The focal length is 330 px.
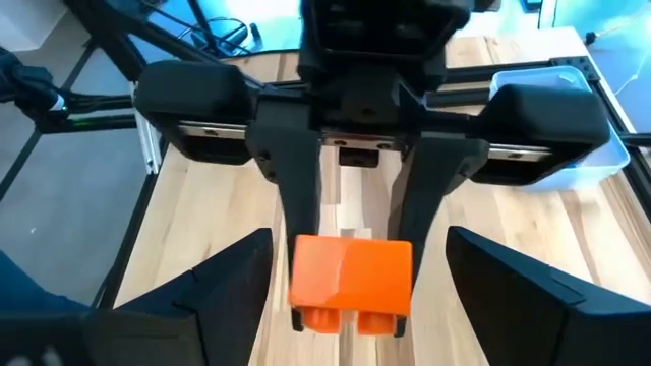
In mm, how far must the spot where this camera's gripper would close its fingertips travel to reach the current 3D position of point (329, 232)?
373

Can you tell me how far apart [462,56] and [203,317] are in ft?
2.27

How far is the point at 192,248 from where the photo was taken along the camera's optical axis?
488mm

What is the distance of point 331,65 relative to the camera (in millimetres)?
129

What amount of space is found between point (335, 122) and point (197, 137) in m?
0.07

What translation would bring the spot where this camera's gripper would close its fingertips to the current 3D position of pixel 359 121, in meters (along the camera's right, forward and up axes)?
(0.002, 0.036, 0.046)

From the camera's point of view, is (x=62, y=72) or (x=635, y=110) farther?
(x=62, y=72)

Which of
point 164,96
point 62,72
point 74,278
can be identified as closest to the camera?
point 164,96

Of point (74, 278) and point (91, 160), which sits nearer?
point (74, 278)

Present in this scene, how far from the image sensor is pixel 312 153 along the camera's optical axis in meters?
0.14

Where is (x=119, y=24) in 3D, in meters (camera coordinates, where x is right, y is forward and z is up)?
(-0.295, 0.452, 0.220)

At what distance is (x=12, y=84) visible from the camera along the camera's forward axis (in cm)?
57.3

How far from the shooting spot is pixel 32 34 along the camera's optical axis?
2.44 meters

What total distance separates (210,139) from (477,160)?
0.12 meters

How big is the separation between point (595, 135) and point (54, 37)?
3495 millimetres

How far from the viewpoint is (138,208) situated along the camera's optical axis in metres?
0.54

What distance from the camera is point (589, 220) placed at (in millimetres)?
444

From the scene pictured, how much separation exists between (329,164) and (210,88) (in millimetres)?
407

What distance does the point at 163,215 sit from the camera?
52.5 centimetres

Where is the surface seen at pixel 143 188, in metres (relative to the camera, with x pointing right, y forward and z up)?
(-0.320, 0.557, -0.008)

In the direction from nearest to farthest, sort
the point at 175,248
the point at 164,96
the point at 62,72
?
the point at 164,96 → the point at 175,248 → the point at 62,72

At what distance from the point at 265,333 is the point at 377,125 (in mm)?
359

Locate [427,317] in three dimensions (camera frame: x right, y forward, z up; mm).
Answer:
(118, 404, -165)

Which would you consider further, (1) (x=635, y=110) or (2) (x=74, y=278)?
(1) (x=635, y=110)

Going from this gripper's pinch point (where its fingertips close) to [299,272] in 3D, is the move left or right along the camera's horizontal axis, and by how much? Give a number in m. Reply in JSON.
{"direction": "left", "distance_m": 0.021}

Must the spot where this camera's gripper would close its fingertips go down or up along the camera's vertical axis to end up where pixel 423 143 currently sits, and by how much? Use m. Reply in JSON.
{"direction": "up", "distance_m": 0.035}

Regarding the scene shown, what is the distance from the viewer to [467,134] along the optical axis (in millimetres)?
148
